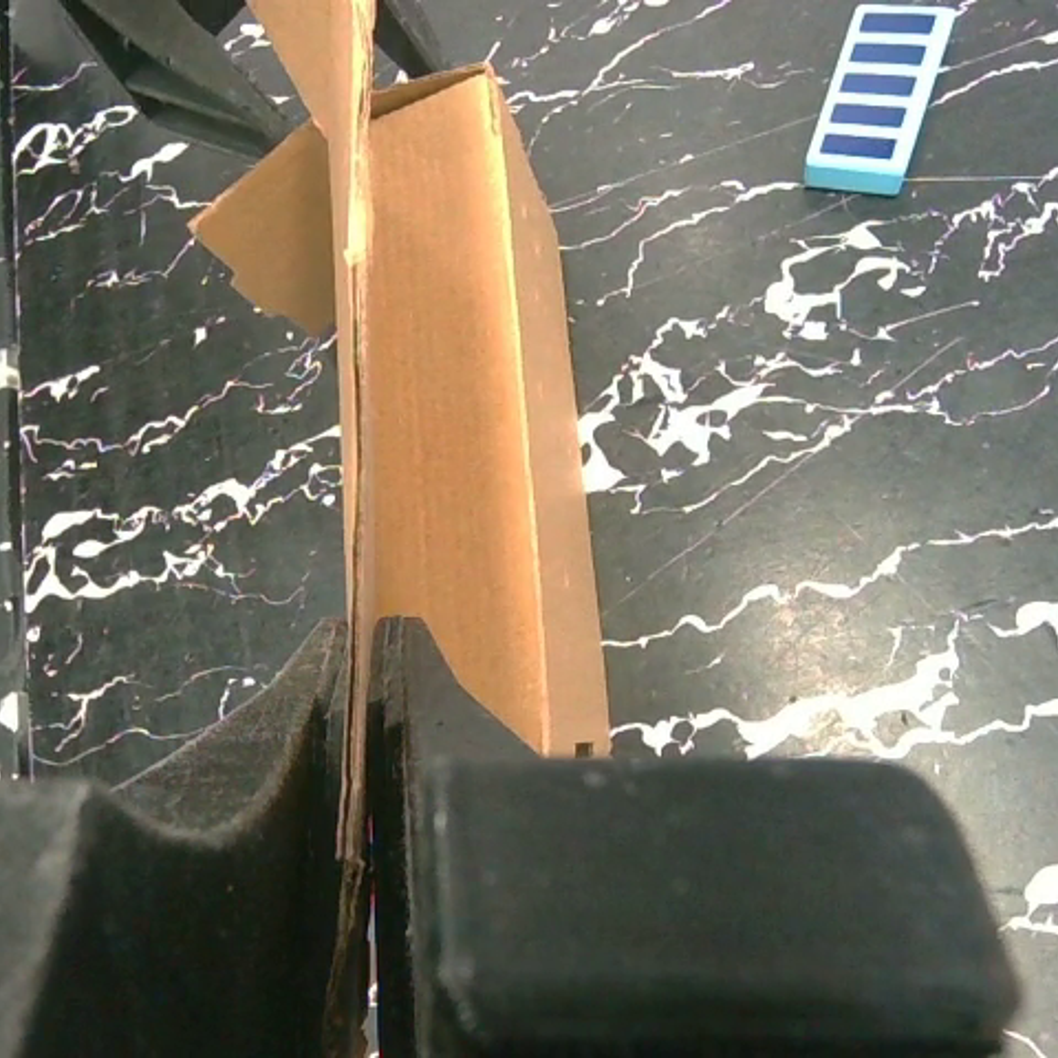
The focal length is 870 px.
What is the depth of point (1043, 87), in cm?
26.6
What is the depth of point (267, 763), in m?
0.083
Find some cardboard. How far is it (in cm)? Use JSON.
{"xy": [393, 225], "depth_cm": 22.6}
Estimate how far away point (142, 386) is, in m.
0.367
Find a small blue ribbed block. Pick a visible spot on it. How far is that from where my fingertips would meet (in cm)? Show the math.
Where the fingertips would meet: at (368, 635), depth ≈ 14.9 cm
Small blue ribbed block: at (891, 56), depth ≈ 27.0 cm
Forward = object depth - fingertip depth = 27.0 - 14.9 = 12.1 cm
Right of the fingertips ≈ 15.8 cm
Down from the fingertips ≈ -16.8 cm
Distance = sqrt(forward^2 + right^2 + down^2) = sqrt(12.1^2 + 15.8^2 + (-16.8)^2) = 26.0 cm
